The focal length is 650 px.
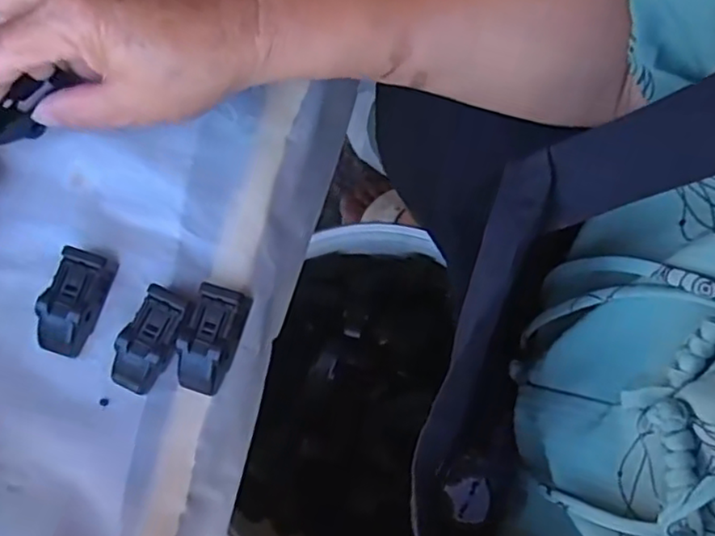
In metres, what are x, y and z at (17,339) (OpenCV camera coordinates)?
(-0.164, 0.034, 0.312)

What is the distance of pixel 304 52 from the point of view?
0.294 m

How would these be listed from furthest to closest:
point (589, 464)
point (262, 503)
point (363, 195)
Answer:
point (363, 195)
point (262, 503)
point (589, 464)

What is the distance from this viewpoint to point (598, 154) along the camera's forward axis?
217 millimetres

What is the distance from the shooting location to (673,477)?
20.3cm

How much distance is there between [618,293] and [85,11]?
23.8 centimetres

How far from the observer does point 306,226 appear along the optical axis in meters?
0.347

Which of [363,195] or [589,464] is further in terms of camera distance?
[363,195]

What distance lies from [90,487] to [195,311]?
9.4cm

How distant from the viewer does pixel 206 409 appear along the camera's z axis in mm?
308

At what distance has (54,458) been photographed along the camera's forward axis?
302mm

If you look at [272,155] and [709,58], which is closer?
[709,58]

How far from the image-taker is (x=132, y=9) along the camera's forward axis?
0.268m

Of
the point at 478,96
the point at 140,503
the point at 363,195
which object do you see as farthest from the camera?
the point at 363,195

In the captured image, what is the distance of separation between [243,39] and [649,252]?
0.628 feet

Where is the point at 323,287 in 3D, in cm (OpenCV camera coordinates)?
(-2.9, 1.7, 54.9)

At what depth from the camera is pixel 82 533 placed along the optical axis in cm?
29.4

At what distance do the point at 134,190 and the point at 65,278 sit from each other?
0.182 ft

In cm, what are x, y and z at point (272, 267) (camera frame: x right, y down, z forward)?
(-4.3, 0.0, 32.6)

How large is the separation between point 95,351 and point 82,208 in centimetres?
7.3

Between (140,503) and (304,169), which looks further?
(304,169)

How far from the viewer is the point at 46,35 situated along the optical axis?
27.0 centimetres

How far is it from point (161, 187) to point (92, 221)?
38 millimetres
